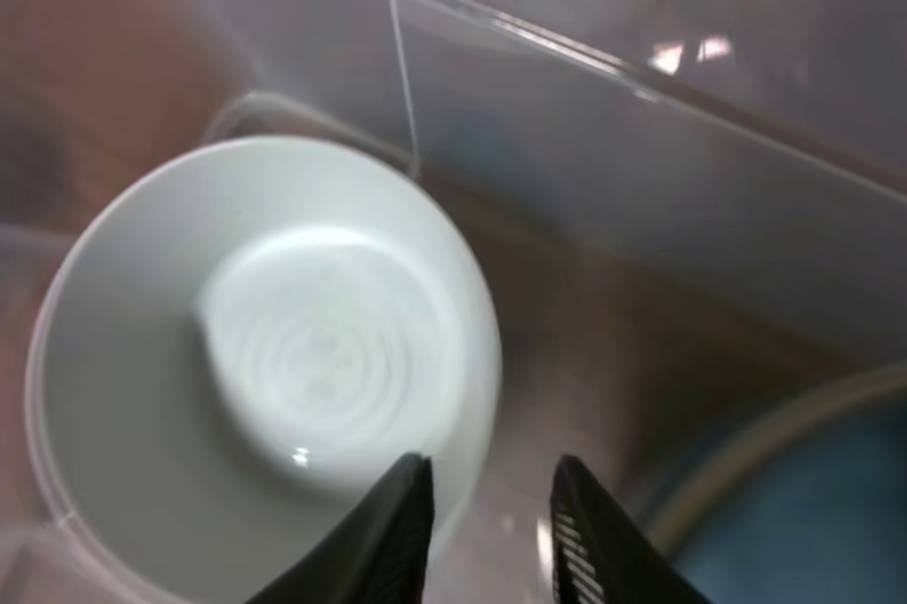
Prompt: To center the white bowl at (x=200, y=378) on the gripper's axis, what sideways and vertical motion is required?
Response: Left: 92 mm, down: 24 mm

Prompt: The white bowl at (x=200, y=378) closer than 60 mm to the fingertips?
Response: Nope

